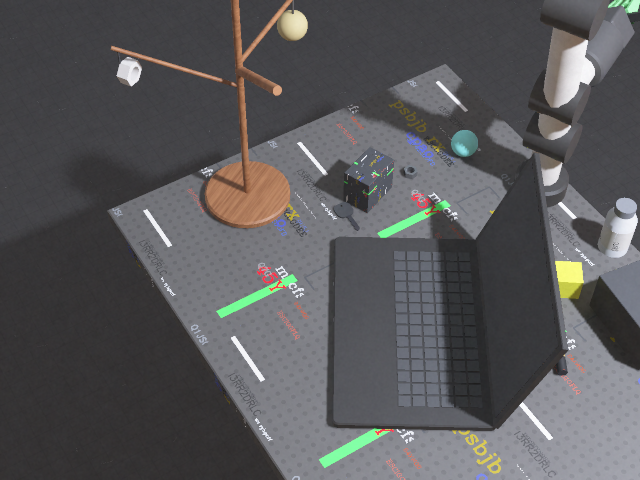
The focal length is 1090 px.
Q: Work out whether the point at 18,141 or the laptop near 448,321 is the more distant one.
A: The point at 18,141.
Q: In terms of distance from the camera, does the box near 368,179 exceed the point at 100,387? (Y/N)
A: N.
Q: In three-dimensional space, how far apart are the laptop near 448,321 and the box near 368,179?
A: 0.25 meters.
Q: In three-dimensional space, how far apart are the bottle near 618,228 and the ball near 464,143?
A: 0.28 meters.
